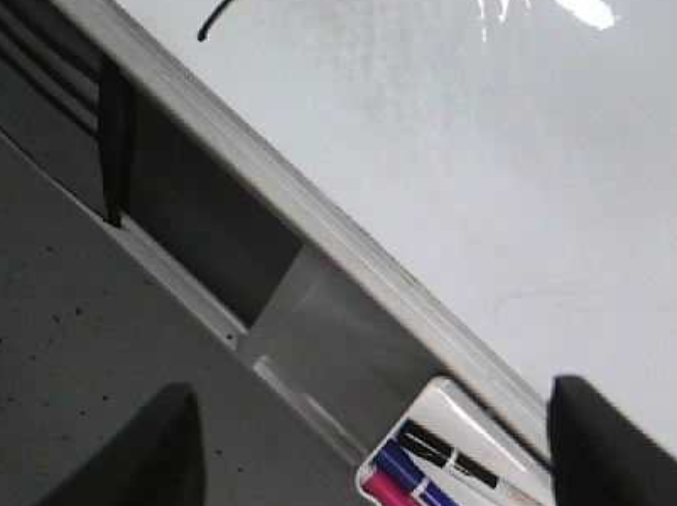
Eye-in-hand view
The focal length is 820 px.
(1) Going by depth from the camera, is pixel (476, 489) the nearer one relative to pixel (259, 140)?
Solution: no
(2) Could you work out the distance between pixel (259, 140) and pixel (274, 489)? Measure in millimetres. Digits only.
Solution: 855
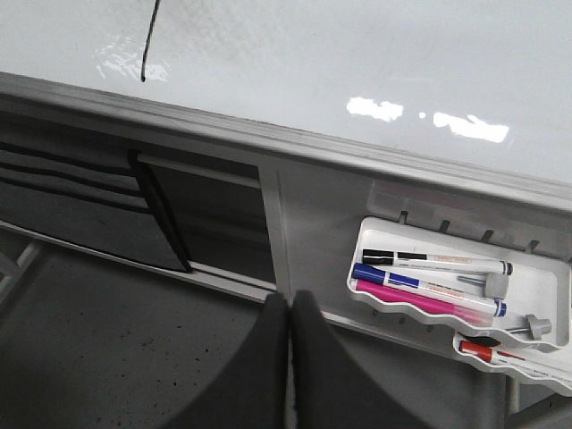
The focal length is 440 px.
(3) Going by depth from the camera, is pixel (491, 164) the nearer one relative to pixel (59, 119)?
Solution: yes
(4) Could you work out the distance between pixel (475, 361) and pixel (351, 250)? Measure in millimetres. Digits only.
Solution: 172
